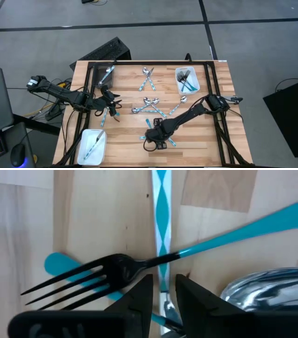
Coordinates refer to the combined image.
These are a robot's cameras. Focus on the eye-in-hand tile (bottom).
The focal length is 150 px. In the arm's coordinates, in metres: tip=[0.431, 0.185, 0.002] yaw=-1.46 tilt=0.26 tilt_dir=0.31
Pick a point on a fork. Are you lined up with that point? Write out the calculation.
Fork: at (122, 269)
Spot straight below the gripper: (165, 280)
Error right in the picture ≈ -0.030 m
Error up in the picture ≈ 0.008 m
Picture right, in the arm's axes = (cos(yaw), sin(yaw)) = (cos(-1.46), sin(-1.46)) = (0.111, -0.994)
Picture up, in the arm's axes = (-sin(yaw), cos(yaw)) = (0.994, 0.111)
Move = error right × picture right + error up × picture up = -0.030 × (0.111, -0.994) + 0.008 × (0.994, 0.111) = (0.005, 0.031) m
Goal = tip + move = (0.431, 0.185) + (0.005, 0.031) = (0.436, 0.216) m
Length of the move = √(0.005² + 0.031²) = 0.031 m
Lined up (within 0.02 m)? 0.031 ≥ 0.02, so no
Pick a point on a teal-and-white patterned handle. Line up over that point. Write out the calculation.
Teal-and-white patterned handle: at (162, 216)
Spot straight below the gripper: (165, 280)
Error right in the picture ≈ -0.003 m
Error up in the picture ≈ 0.044 m
Picture right, in the arm's axes = (cos(yaw), sin(yaw)) = (cos(-1.46), sin(-1.46)) = (0.111, -0.994)
Picture up, in the arm's axes = (-sin(yaw), cos(yaw)) = (0.994, 0.111)
Move = error right × picture right + error up × picture up = -0.003 × (0.111, -0.994) + 0.044 × (0.994, 0.111) = (0.043, 0.008) m
Goal = tip + move = (0.431, 0.185) + (0.043, 0.008) = (0.474, 0.193) m
Length of the move = √(0.043² + 0.008²) = 0.044 m
Lined up before moving (within 0.02 m)? 0.044 ≥ 0.02, so no
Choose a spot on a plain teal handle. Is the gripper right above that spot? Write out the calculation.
Plain teal handle: at (233, 240)
Spot straight below the gripper: (165, 280)
Error right in the picture ≈ 0.043 m
Error up in the picture ≈ 0.028 m
Picture right, in the arm's axes = (cos(yaw), sin(yaw)) = (cos(-1.46), sin(-1.46)) = (0.111, -0.994)
Picture up, in the arm's axes = (-sin(yaw), cos(yaw)) = (0.994, 0.111)
Move = error right × picture right + error up × picture up = 0.043 × (0.111, -0.994) + 0.028 × (0.994, 0.111) = (0.033, -0.040) m
Goal = tip + move = (0.431, 0.185) + (0.033, -0.040) = (0.464, 0.145) m
Length of the move = √(0.033² + (-0.040)²) = 0.052 m
Lined up (within 0.02 m)? 0.052 ≥ 0.02, so no
